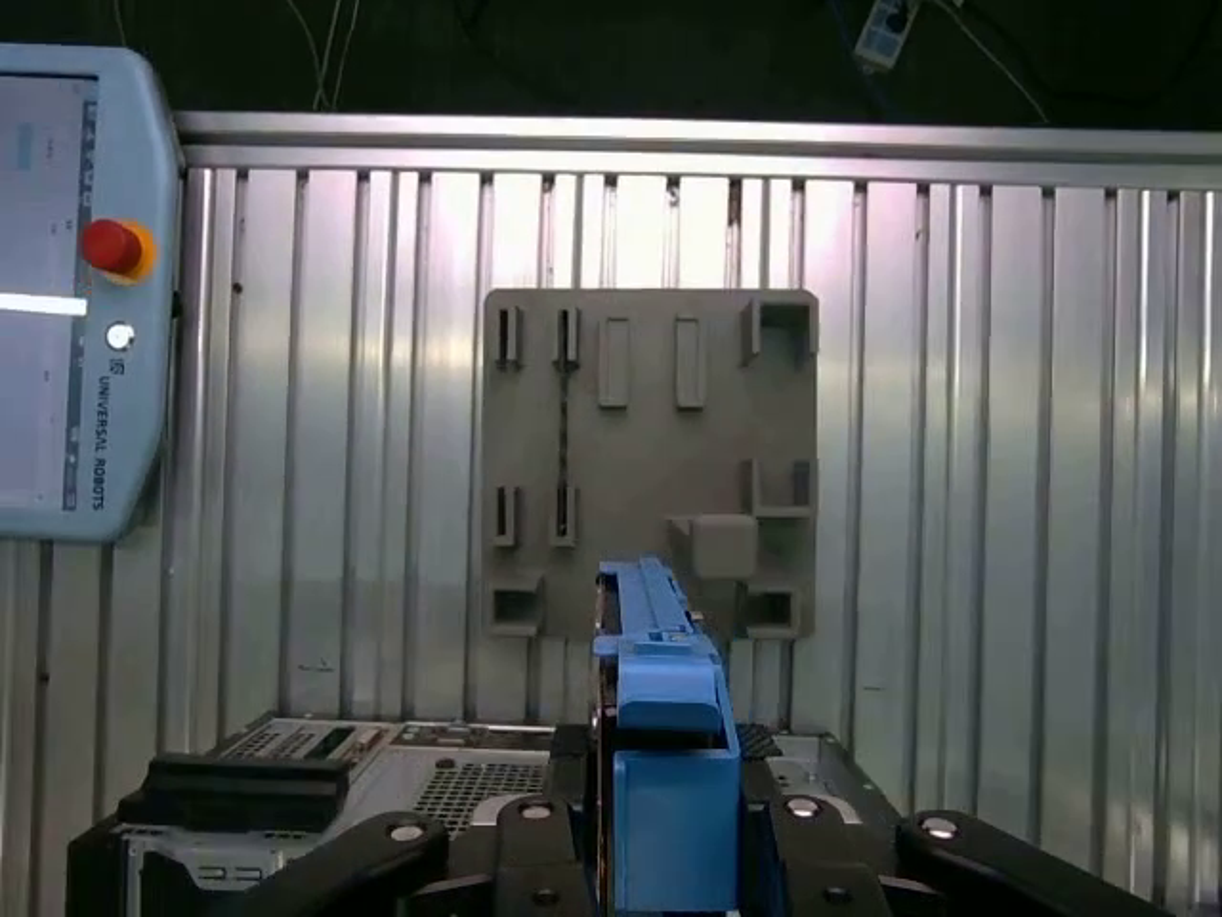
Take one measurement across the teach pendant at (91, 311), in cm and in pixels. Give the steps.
Physical size ≈ 29.6 cm
Edges: (91, 48), (91, 541)
Size in the image = 541 − 48 = 493 px
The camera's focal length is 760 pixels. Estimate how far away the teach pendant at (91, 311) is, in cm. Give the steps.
Distance = focal length × physical size ÷ size in the image = 760 × 29.6 ÷ 493 = 45.6 cm
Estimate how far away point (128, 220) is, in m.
0.446
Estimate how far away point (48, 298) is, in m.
0.455
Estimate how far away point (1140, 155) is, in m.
0.478
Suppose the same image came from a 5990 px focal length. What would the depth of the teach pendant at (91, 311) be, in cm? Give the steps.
Distance = focal length × physical size ÷ size in the image = 5990 × 29.6 ÷ 493 = 359.6 cm
